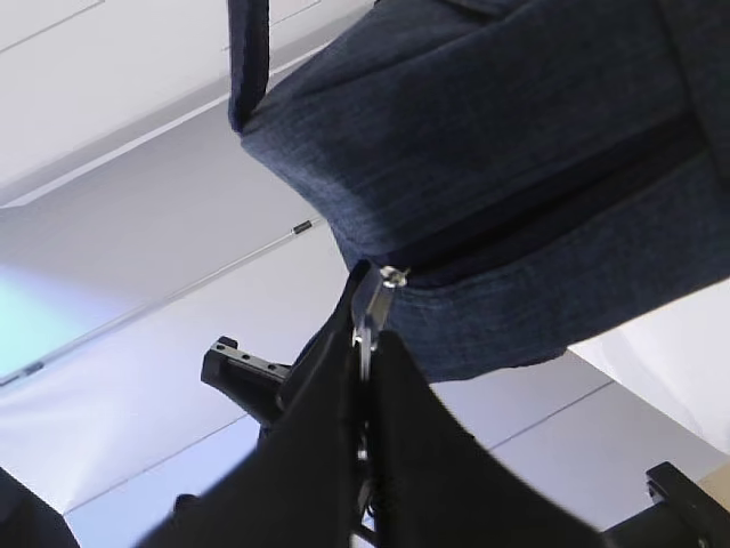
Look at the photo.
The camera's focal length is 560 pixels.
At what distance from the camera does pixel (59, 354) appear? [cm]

114.7 centimetres

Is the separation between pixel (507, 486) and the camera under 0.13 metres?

yes

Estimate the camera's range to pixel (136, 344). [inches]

46.5 inches

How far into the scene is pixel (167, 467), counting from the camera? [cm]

122.4 centimetres

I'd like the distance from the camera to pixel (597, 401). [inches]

46.0 inches

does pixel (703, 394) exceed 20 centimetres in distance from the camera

yes

